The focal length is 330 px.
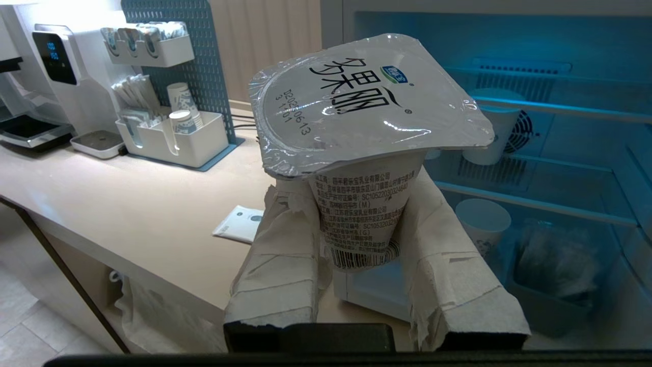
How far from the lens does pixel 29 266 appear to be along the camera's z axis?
1.235 m

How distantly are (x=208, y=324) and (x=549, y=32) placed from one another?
97.5 cm

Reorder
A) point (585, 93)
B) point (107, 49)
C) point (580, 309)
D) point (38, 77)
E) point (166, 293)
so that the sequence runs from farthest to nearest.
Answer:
point (38, 77) > point (107, 49) > point (166, 293) > point (585, 93) > point (580, 309)

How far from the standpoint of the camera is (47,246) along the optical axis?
3.084 ft

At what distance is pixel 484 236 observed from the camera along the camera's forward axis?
1.508 feet

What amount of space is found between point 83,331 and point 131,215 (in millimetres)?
1181

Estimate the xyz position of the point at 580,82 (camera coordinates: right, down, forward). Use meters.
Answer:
(0.326, -0.130, 0.420)

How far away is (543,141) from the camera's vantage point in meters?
0.478

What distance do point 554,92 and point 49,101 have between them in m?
1.347

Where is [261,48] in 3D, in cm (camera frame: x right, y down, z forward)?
(-21.4, -43.9, 106.9)

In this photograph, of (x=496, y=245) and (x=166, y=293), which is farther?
(x=166, y=293)

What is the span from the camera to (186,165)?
0.918m

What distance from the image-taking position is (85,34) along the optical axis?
848 millimetres

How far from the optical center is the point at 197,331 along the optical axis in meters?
0.944

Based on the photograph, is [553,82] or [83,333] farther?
[83,333]

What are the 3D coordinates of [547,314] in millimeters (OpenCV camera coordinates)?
(266, 156, 392)

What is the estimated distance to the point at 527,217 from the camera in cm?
43.4

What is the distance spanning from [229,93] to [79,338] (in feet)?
4.292

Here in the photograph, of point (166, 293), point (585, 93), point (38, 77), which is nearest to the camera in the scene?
point (585, 93)

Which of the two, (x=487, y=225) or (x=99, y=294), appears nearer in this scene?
(x=487, y=225)

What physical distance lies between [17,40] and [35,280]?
0.960m

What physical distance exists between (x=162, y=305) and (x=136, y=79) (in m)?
0.688

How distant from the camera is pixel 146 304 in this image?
106.0 cm
